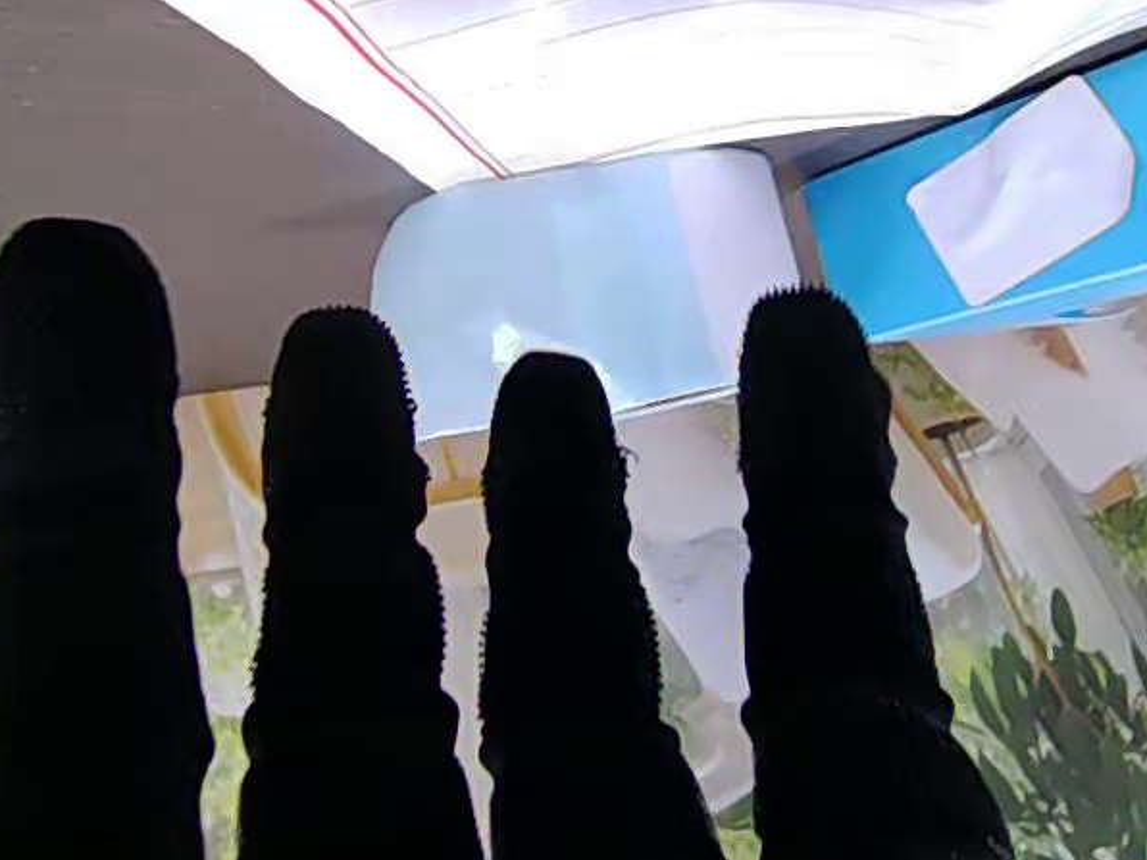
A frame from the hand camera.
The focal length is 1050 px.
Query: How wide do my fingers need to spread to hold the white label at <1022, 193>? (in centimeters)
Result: Roughly 4.1 cm
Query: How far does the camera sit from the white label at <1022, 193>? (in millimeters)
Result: Roughly 297 mm
